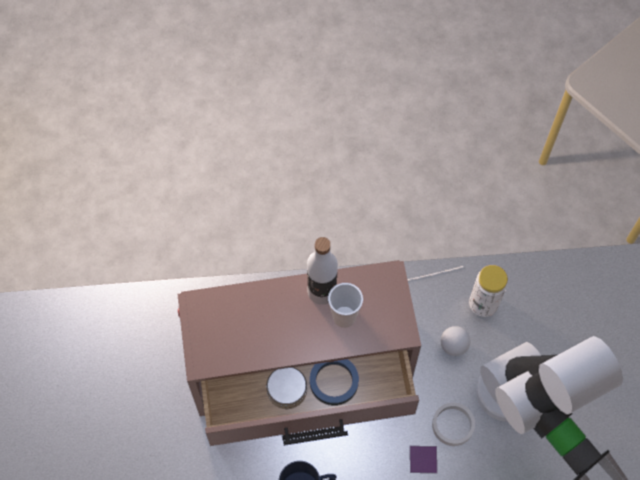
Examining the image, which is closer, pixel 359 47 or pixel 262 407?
pixel 262 407

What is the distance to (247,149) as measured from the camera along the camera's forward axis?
3539mm

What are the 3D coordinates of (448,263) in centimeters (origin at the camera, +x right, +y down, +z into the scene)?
(30.2, 5.5, 252.6)

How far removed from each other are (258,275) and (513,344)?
608 mm

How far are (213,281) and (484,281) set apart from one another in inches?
24.77

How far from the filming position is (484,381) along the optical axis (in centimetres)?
230.4

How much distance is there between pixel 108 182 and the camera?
3.485m

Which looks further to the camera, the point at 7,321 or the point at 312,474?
the point at 7,321

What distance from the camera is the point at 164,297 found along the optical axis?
97.92 inches

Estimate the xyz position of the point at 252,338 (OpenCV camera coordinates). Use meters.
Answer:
(-0.137, 0.200, 2.175)

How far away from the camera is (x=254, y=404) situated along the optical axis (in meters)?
2.236

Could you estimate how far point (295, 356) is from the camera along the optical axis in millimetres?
2159

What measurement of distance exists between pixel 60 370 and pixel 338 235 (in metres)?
1.223

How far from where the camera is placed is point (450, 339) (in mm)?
2379

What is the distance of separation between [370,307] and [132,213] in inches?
56.59

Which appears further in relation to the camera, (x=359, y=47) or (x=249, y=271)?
(x=359, y=47)

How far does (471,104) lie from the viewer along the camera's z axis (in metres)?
3.616
